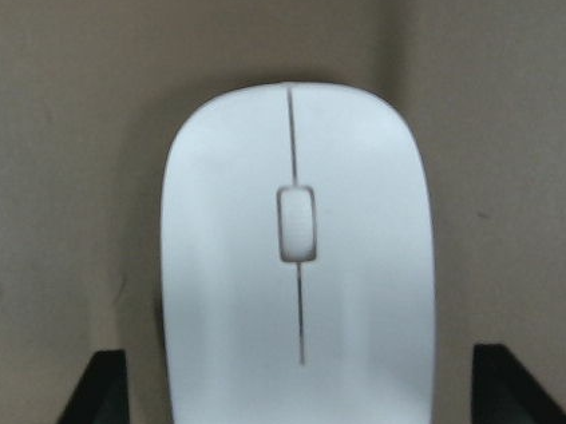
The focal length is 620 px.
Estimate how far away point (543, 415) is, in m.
0.11
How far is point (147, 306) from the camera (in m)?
0.16
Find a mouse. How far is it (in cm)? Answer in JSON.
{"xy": [299, 262], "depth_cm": 13.1}
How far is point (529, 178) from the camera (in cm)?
14.7
